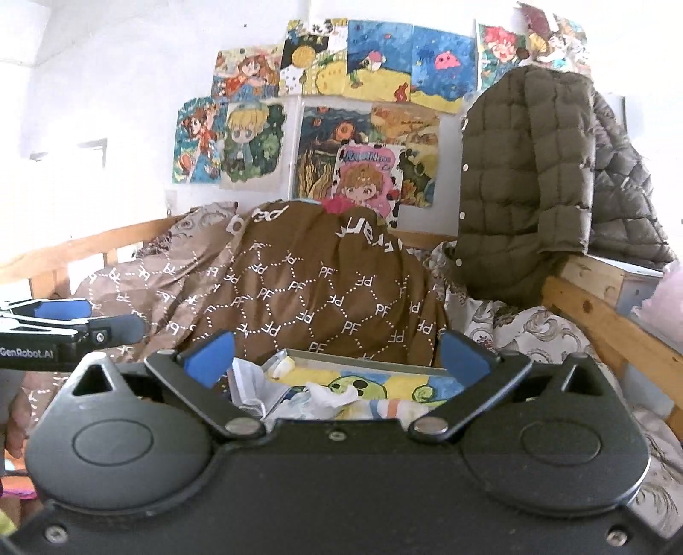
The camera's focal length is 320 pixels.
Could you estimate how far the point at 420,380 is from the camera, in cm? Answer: 52.9 cm
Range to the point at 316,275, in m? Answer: 0.722 m
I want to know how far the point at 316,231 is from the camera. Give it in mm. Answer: 846 mm
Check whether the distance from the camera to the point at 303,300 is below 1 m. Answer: Yes
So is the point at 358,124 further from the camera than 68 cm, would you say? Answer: Yes
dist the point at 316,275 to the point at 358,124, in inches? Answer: 26.4 in
